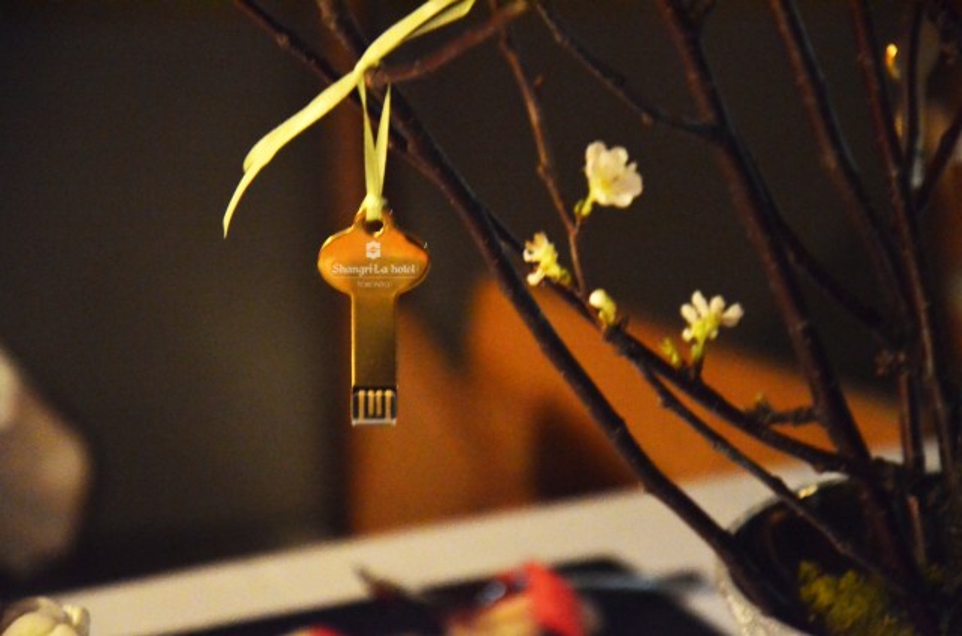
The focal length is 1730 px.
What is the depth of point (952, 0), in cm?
51.7
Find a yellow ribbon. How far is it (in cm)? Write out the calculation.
Location: (375, 157)
Endpoints: (363, 81), (373, 220)
Apparent size = √((373 − 363)² + (220 − 81)²) = 139 px
True size ≈ 3.8 cm
Distance from the camera = focal length × true size / apparent size = 1730 × 3.8 / 139 = 47.3 cm
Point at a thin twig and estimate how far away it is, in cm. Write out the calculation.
Location: (734, 412)
Endpoints: (605, 334), (866, 478)
Apparent size = √((866 − 605)² + (478 − 334)²) = 298 px
True size ≈ 8.6 cm
Distance from the camera = focal length × true size / apparent size = 1730 × 8.6 / 298 = 49.9 cm
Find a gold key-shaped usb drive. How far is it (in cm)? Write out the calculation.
Location: (373, 305)
Endpoints: (363, 211), (373, 423)
Apparent size = √((373 − 363)² + (423 − 211)²) = 212 px
True size ≈ 5.9 cm
Distance from the camera = focal length × true size / apparent size = 1730 × 5.9 / 212 = 48.1 cm
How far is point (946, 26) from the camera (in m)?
0.512
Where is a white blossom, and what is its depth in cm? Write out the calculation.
Location: (609, 178)
Endpoints: (608, 205), (612, 148)
Apparent size = √((612 − 608)² + (205 − 148)²) = 57 px
True size ≈ 1.6 cm
Distance from the camera = focal length × true size / apparent size = 1730 × 1.6 / 57 = 48.6 cm
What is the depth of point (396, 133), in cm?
47.2
